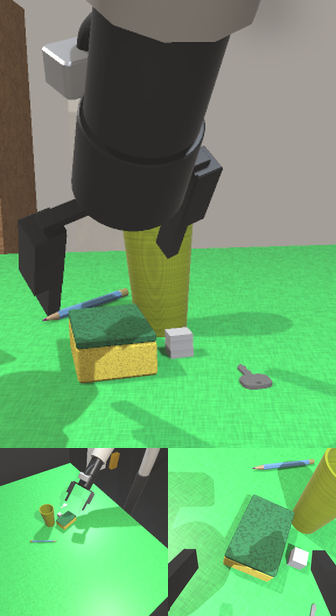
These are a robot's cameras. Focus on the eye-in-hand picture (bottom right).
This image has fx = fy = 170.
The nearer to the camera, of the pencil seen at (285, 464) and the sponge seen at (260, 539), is the sponge.
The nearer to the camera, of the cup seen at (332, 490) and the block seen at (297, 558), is the cup.
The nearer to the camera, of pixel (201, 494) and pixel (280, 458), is pixel (201, 494).
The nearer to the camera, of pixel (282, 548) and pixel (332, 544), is pixel (282, 548).
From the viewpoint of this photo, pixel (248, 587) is 206 mm away.
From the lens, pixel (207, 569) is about 205 mm away.
